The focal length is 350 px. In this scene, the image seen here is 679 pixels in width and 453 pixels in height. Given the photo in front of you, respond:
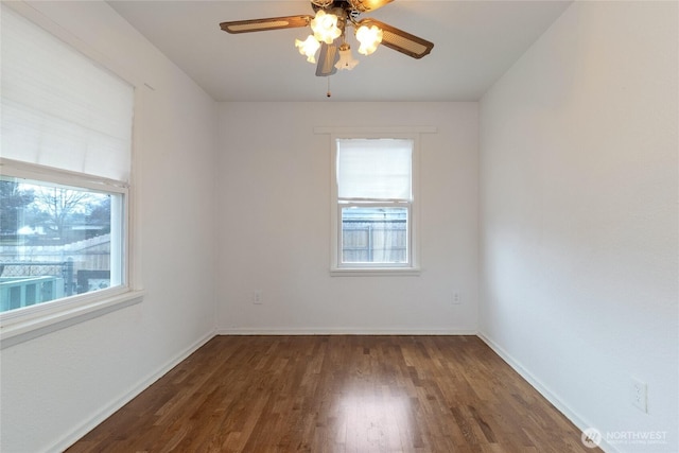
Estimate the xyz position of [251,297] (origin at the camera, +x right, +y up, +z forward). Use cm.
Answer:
(-95, -77, 382)

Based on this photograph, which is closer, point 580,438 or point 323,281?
point 580,438

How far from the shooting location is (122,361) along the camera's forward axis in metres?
2.28

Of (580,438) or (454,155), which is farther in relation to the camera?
(454,155)

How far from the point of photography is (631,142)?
1.67 metres

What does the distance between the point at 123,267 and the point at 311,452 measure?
1665mm

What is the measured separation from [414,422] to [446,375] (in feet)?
2.55

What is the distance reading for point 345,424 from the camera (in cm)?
206

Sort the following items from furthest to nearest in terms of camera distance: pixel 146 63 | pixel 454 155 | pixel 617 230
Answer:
1. pixel 454 155
2. pixel 146 63
3. pixel 617 230

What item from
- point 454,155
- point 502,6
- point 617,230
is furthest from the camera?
point 454,155

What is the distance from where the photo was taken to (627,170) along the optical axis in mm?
1699

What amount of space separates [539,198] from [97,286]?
298 centimetres

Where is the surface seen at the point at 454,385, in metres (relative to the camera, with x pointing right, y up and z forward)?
(0.83, -1.15, 2.56)

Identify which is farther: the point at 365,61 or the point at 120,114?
the point at 365,61

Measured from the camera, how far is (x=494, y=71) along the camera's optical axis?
120 inches

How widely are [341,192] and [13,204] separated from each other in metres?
2.71

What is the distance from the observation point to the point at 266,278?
3822 mm

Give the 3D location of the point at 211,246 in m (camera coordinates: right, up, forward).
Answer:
(-1.34, -0.21, 3.72)

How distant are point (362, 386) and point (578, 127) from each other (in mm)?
2173

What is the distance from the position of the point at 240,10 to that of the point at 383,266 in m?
2.67

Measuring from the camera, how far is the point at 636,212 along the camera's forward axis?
1.65 metres

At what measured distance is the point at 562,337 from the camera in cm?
224

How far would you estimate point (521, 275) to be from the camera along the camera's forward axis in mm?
2805
